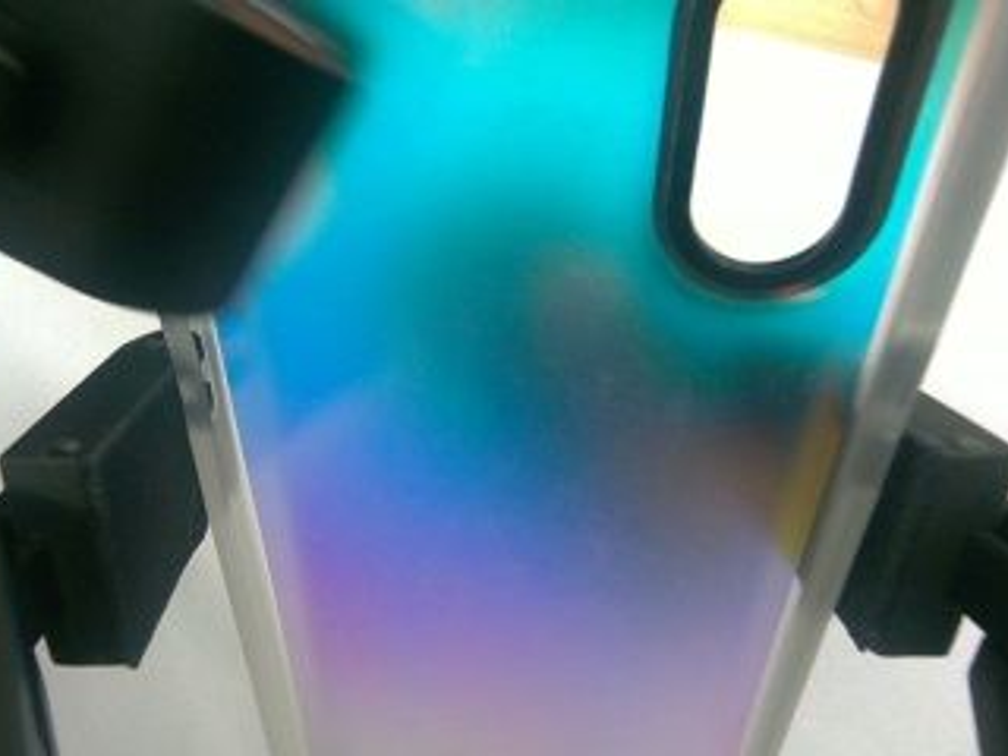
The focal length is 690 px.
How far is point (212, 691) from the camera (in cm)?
19.4
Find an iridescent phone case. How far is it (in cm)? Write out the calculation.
Position in the image: (565, 411)
Edge pixels: (212, 377), (918, 377)
Size in pixels = 918 - 212 = 706 px
True size ~ 7.2 cm
Distance = focal length * true size / size in pixels = 690 * 7.2 / 706 = 7.0 cm
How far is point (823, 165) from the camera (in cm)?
27.3
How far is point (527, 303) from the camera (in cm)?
6.9
